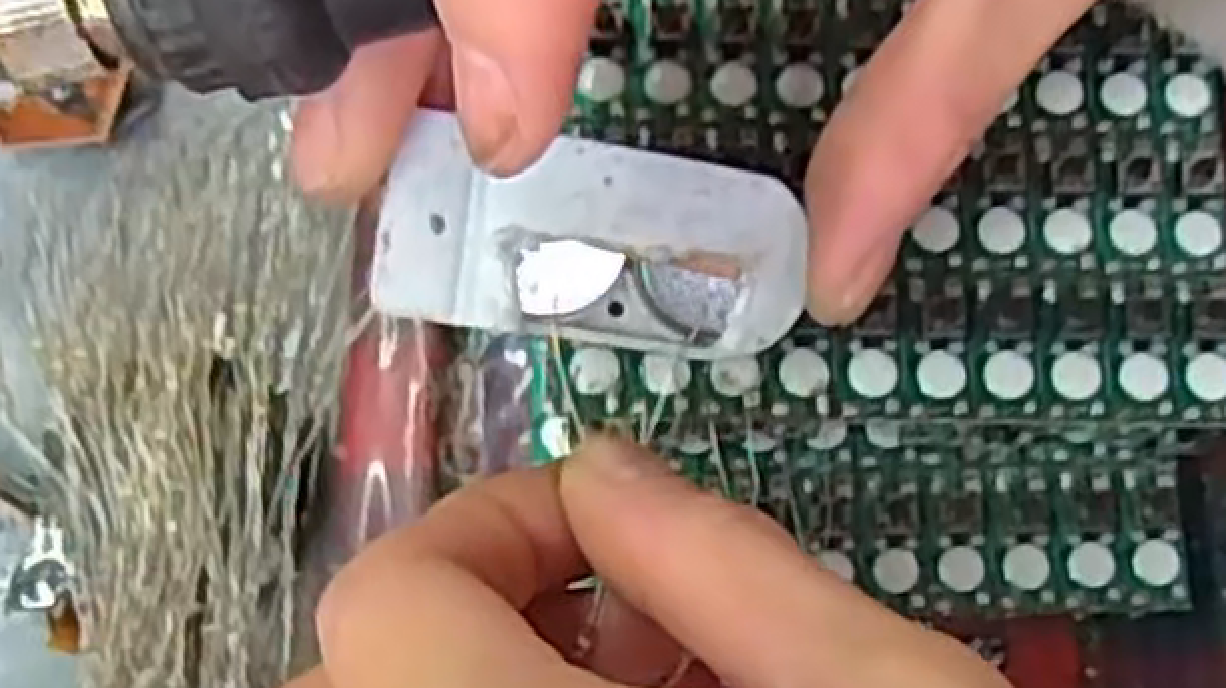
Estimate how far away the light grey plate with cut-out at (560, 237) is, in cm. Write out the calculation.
Edges: (378, 210), (804, 281)
Real span ≈ 5.1 cm
Apparent span = √((804 − 378)² + (281 − 210)²) = 432 px
Focal length ≈ 1440 px
Distance from the camera = focal length × real span / apparent span = 1440 × 5.1 / 432 = 17.0 cm
